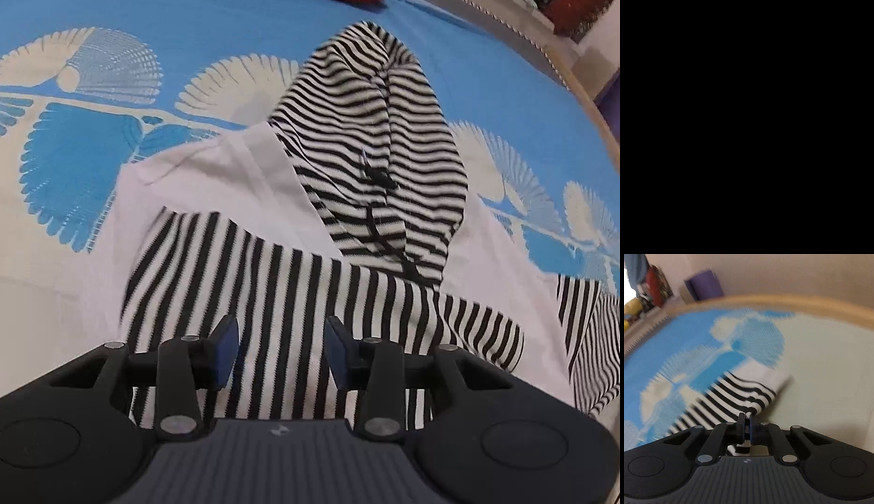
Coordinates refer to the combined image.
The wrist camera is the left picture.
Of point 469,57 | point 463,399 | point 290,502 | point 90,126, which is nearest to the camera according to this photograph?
point 290,502

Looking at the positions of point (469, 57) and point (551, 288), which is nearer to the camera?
point (551, 288)

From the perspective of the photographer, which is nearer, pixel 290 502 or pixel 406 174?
pixel 290 502

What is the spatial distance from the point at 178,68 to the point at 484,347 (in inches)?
17.54

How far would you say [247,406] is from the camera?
0.728ft

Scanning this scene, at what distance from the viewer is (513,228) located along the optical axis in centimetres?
39.9

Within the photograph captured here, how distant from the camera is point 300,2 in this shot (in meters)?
0.496

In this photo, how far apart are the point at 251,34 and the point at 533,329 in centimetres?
52.8

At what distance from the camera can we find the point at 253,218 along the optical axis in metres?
0.289

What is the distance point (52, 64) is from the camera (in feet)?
0.954

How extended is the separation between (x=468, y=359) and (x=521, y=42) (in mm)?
1284

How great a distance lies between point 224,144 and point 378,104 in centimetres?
18.6

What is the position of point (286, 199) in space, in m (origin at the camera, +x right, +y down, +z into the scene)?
(-0.021, -0.046, 0.301)

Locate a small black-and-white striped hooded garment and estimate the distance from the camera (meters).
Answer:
(352, 189), 0.328 meters

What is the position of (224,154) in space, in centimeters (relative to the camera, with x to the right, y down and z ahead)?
(-7.4, -8.5, 28.4)

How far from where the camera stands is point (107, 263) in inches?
9.10

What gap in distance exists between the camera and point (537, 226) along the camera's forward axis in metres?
0.422

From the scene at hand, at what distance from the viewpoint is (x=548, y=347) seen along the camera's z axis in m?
0.334
